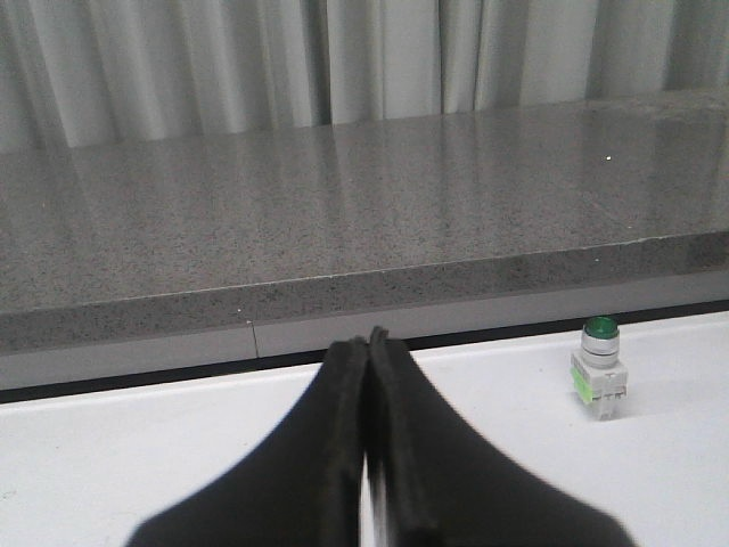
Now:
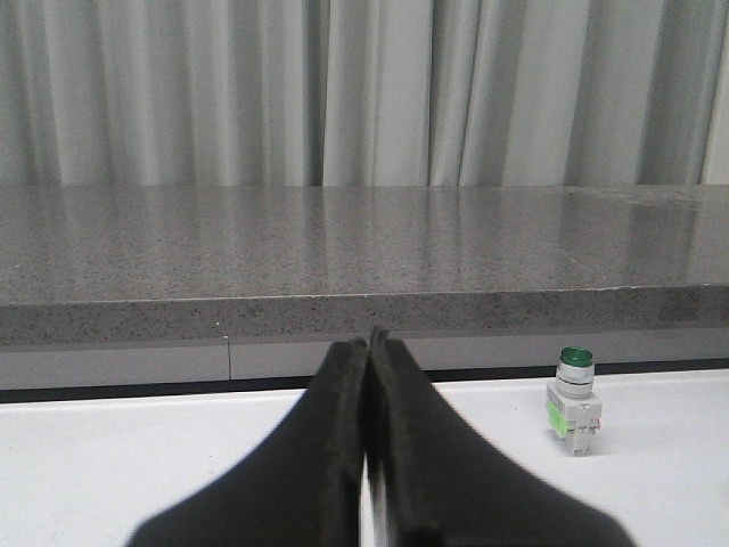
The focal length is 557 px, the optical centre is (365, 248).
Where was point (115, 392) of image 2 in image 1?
[150, 380]
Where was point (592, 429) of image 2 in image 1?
[618, 395]
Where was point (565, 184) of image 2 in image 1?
[588, 97]
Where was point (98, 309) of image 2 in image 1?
[121, 307]
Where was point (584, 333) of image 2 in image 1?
[610, 286]
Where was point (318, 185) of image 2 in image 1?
[327, 123]
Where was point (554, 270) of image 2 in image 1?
[577, 221]
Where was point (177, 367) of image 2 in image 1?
[205, 352]
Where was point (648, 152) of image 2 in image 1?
[677, 53]
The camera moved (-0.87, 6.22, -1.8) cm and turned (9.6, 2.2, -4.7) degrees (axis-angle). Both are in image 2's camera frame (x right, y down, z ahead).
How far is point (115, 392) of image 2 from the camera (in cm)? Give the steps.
Match in image 1: (150, 380)
Lens distortion: small
Corrected for the turn = (150, 380) rotated by (-9.6, -2.2, 4.7) degrees = (98, 466)
Disparity in y = 466 - 392 = 74 px
Pixels from centre = 466 - 248 = 218 px
Depth = (focal length · move down - pixels from centre · move ahead) / disparity = (557 · 6.22 - 218 · (-1.8)) / 74 = (3464.54 - (-392.4)) / 74 = 3856.94 / 74 = 52.1 cm
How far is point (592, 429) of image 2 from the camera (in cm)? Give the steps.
Match in image 1: (618, 395)
Lens distortion: small
Corrected for the turn = (618, 395) rotated by (-9.6, -2.2, 4.7) degrees = (590, 518)
Disparity in y = 518 - 429 = 89 px
Pixels from centre = 518 - 248 = 270 px
Depth = (focal length · move down - pixels from centre · move ahead) / disparity = (557 · 6.22 - 270 · (-1.8)) / 89 = (3464.54 - (-486)) / 89 = 3950.54 / 89 = 44.4 cm
